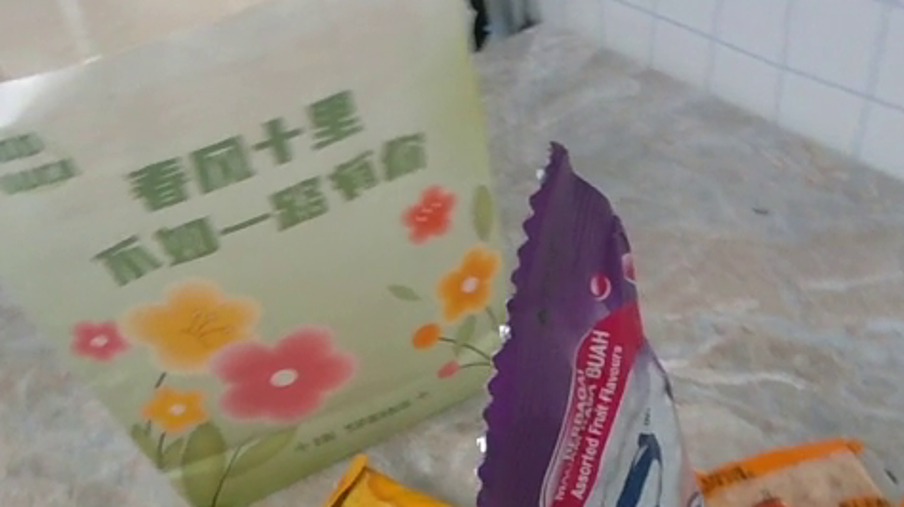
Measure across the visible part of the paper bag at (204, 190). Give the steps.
Actual span ≈ 19.7 cm
Endpoints: (3, 281), (471, 71)
Span in pixels = sqrt((471 - 3)^2 + (281 - 71)^2) = 513 px
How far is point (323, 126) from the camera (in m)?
0.281
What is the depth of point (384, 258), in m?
0.337
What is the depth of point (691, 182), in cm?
56.9
